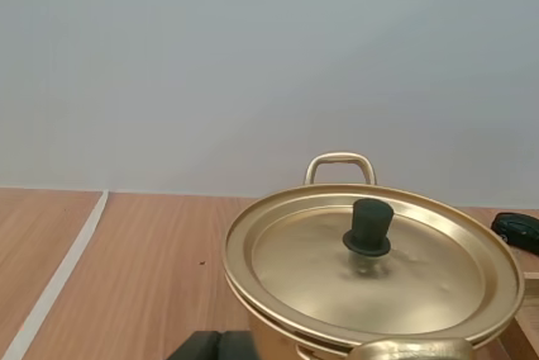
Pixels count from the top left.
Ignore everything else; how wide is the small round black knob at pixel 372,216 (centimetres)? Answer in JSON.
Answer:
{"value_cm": 2.0}
